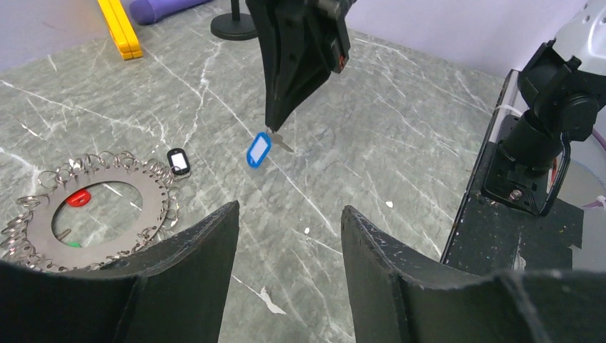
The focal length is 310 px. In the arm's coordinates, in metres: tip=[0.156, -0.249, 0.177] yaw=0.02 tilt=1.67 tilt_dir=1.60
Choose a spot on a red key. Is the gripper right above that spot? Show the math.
Red key: pixel (78, 199)
Going straight down, the gripper lands at: (281, 328)
Gap right in the picture ≈ -0.232 m
Gap up in the picture ≈ 0.123 m
Picture right, in the arm's axes = (cos(yaw), sin(yaw)) = (cos(0.02), sin(0.02)) = (1.000, 0.020)
Picture up, in the arm's axes = (-sin(yaw), cos(yaw)) = (-0.020, 1.000)
Move = gap right * picture right + gap up * picture up = -0.232 * (1.000, 0.020) + 0.123 * (-0.020, 1.000) = (-0.234, 0.118) m
Target = tip + move = (0.156, -0.249) + (-0.234, 0.118) = (-0.078, -0.131) m
Distance to move = sqrt((-0.234)^2 + 0.118^2) = 0.262 m
Lined up (within 0.02 m)? 0.262 >= 0.02, so no
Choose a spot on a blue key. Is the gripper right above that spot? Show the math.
Blue key: pixel (261, 146)
Going straight down, the gripper lands at: (281, 328)
Gap right in the picture ≈ -0.031 m
Gap up in the picture ≈ 0.158 m
Picture right, in the arm's axes = (cos(yaw), sin(yaw)) = (cos(0.02), sin(0.02)) = (1.000, 0.020)
Picture up, in the arm's axes = (-sin(yaw), cos(yaw)) = (-0.020, 1.000)
Move = gap right * picture right + gap up * picture up = -0.031 * (1.000, 0.020) + 0.158 * (-0.020, 1.000) = (-0.034, 0.157) m
Target = tip + move = (0.156, -0.249) + (-0.034, 0.157) = (0.122, -0.092) m
Distance to move = sqrt((-0.034)^2 + 0.157^2) = 0.161 m
Lined up (within 0.02 m)? 0.161 >= 0.02, so no
